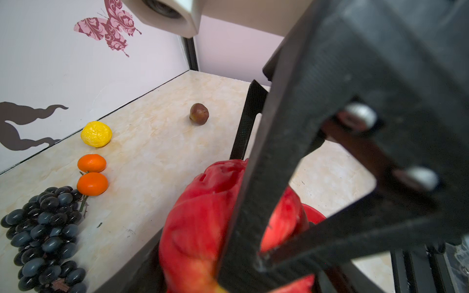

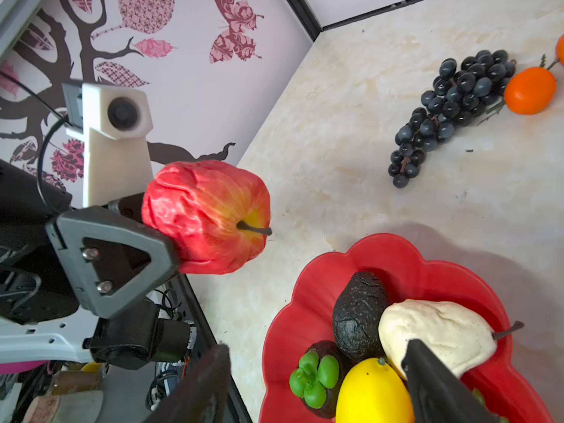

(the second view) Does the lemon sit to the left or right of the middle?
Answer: right
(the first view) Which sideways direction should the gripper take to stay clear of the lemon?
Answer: right
